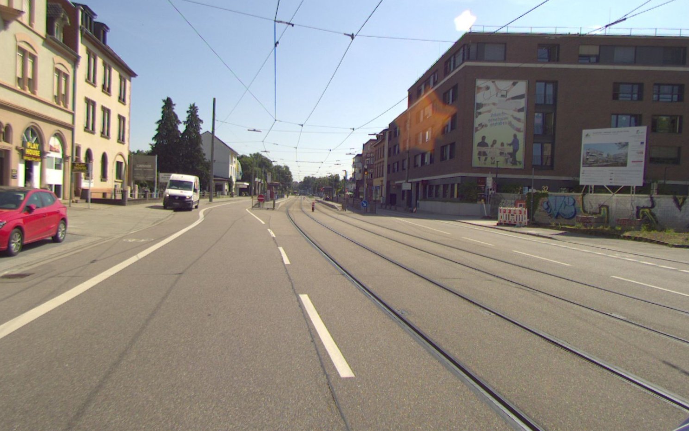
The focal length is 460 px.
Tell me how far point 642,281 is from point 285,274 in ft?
23.1

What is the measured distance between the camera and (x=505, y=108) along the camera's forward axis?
4601 cm

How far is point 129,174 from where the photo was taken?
1616 inches

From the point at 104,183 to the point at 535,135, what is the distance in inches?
1546

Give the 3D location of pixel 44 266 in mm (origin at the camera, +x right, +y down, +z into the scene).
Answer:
(-5780, 946, 8542)

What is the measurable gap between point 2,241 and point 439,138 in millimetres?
49043

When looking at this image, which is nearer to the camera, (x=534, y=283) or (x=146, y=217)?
(x=534, y=283)

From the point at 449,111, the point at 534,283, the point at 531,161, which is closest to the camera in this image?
the point at 534,283

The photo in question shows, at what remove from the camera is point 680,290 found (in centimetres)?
859

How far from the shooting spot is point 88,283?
7.05 meters

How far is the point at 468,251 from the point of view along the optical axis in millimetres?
13313

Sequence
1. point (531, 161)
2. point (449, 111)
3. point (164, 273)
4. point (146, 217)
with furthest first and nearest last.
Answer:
1. point (449, 111)
2. point (531, 161)
3. point (146, 217)
4. point (164, 273)

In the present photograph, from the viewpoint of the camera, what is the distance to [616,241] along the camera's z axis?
20076 mm

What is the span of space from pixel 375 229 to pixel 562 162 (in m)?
33.0

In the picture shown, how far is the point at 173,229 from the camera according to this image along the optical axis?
55.4 feet

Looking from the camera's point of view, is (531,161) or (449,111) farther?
(449,111)

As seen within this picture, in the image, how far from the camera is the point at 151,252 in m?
10.7

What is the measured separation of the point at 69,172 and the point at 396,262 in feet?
88.1

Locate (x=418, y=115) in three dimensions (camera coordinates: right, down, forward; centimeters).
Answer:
(1025, -1344, 6490)

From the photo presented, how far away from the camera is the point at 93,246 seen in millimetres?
11638

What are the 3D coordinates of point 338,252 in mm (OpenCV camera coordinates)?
(-148, 885, 11545)

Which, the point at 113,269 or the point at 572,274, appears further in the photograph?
the point at 572,274

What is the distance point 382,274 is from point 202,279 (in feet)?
10.6
